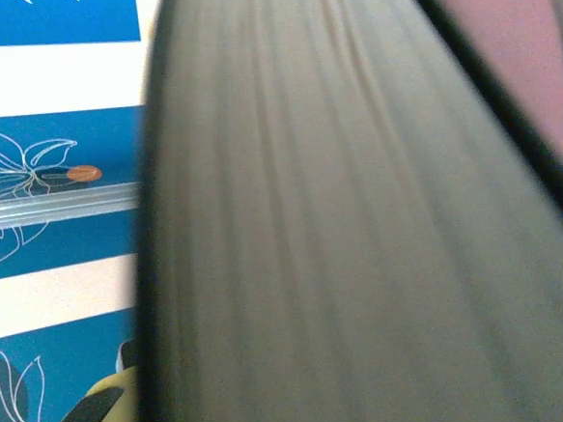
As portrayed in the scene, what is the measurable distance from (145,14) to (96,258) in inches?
19.44

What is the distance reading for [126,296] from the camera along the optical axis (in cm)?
73.2

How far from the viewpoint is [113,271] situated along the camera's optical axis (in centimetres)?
74.4

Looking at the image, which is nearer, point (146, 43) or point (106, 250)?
point (146, 43)

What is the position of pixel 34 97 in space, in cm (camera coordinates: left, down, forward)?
(33.6, -15.5, 50.5)

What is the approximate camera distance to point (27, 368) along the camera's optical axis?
0.647 metres

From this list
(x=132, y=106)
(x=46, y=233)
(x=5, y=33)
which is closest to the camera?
(x=5, y=33)

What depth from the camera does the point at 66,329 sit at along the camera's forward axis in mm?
685

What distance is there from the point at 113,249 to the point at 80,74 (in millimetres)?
380

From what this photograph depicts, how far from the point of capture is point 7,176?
0.649 metres

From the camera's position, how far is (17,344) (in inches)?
25.89

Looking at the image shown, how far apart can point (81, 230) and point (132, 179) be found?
146 mm

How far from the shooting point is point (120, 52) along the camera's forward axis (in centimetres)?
47.9

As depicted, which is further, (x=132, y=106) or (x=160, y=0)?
(x=132, y=106)

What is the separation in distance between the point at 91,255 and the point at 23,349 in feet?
0.641

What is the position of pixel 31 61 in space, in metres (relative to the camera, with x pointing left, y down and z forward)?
(0.305, -0.183, 0.453)

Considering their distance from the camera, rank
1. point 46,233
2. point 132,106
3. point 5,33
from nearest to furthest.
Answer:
1. point 5,33
2. point 132,106
3. point 46,233

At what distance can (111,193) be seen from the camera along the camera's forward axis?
77.8 centimetres

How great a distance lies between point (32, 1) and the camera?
38.9 cm

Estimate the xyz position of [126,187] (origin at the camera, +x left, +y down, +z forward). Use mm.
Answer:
(326, -49, 788)

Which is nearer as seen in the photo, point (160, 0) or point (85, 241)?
point (160, 0)

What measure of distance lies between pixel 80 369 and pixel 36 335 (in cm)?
10.2

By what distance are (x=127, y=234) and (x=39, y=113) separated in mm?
310
